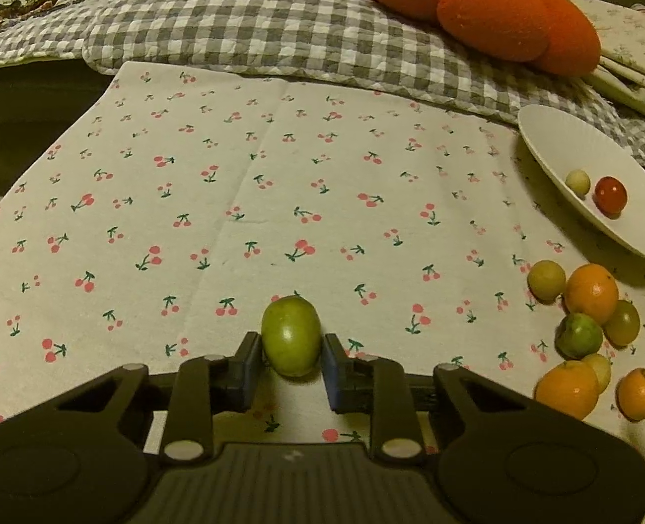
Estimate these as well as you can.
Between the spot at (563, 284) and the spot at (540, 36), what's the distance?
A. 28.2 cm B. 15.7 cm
A

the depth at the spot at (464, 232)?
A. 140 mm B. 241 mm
B

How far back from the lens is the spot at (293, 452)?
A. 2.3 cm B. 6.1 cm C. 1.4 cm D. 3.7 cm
B

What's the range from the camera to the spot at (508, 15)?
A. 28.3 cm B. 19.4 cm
A

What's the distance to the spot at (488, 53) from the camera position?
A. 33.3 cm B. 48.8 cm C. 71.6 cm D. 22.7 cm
A

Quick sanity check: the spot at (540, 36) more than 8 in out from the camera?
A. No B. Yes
B

